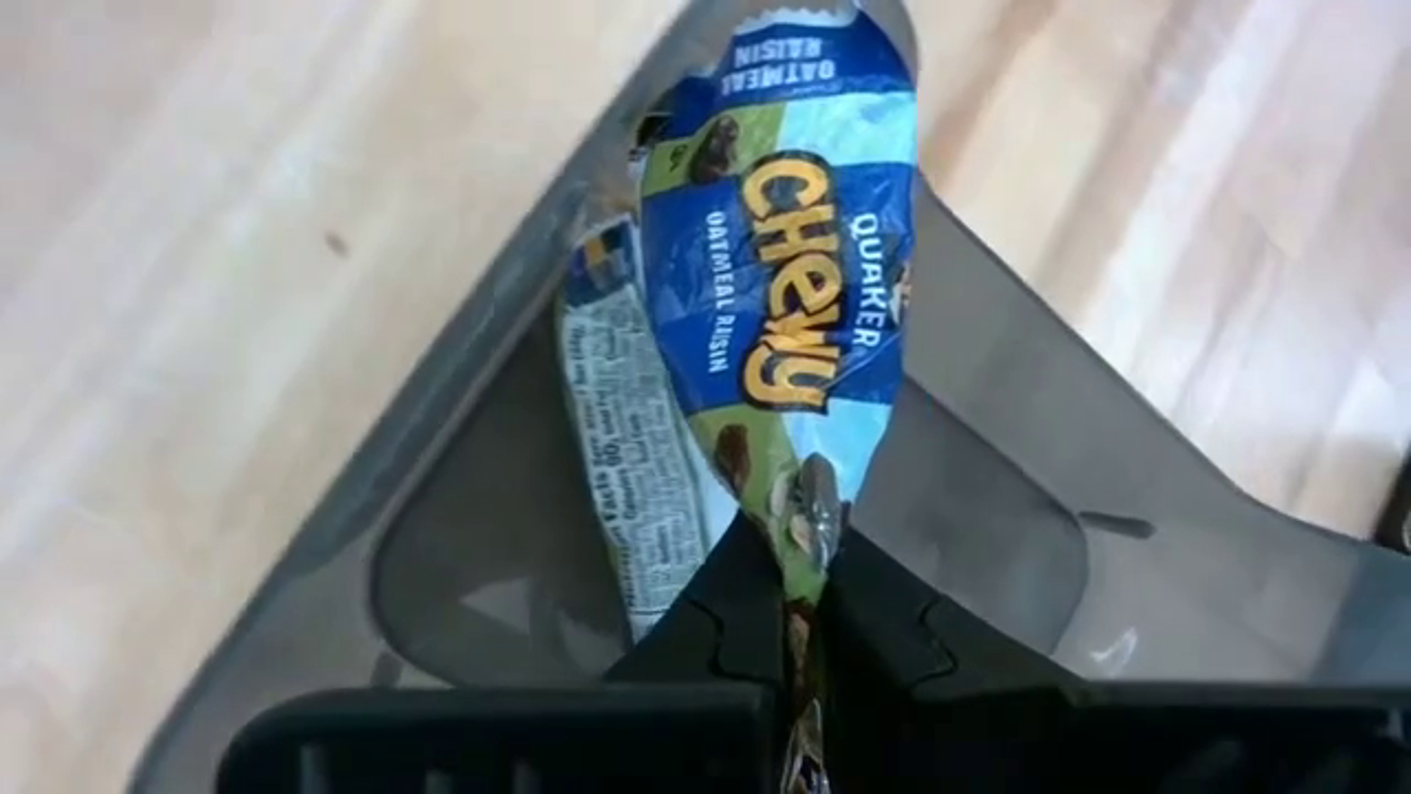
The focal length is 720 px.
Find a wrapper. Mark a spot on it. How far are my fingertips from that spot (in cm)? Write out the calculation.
Where the fingertips would meet: pixel (777, 529), depth: about 11.0 cm
Wrapper: pixel (781, 162), depth: about 8.7 cm
Ahead = object depth - fingertip depth = 8.7 - 11.0 = -2.3 cm
Right of the fingertips: about -0.2 cm
Down from the fingertips: about -4.9 cm
Distance = sqrt(ahead^2 + right^2 + down^2) = sqrt((-2.3)^2 + (-0.2)^2 + (-4.9)^2) = 5.4 cm
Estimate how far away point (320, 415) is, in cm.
14.6
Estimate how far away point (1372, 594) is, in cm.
26.4
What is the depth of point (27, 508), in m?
0.130
